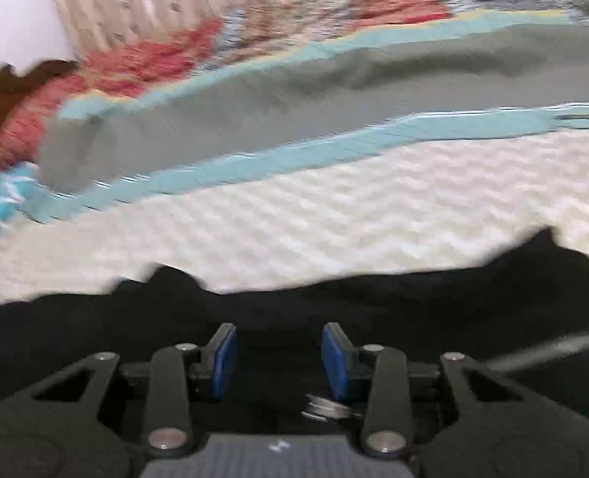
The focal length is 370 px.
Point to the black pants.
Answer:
(334, 302)

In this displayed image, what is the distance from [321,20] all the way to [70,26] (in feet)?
3.839

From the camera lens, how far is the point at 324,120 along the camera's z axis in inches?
22.69

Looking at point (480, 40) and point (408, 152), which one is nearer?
point (408, 152)

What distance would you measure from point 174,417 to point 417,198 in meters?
0.317

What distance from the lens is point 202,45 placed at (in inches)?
39.12

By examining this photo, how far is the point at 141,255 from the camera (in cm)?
42.5

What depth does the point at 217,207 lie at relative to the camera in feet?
1.528

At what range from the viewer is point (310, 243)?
34.9 cm

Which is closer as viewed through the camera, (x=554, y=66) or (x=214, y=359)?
(x=214, y=359)

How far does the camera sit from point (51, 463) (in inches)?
1.62

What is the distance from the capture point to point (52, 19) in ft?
3.811

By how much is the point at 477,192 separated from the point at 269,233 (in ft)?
0.698

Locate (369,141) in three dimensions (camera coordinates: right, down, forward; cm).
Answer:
(9.9, -13.0, 47.3)

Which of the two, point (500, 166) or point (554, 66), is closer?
point (500, 166)

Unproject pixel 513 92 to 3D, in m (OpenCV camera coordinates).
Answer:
(0.332, -0.223, 0.458)

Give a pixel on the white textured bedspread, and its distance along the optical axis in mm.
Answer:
(384, 203), 354 mm

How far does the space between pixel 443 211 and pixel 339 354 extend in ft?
0.811

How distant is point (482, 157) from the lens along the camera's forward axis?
1.168ft
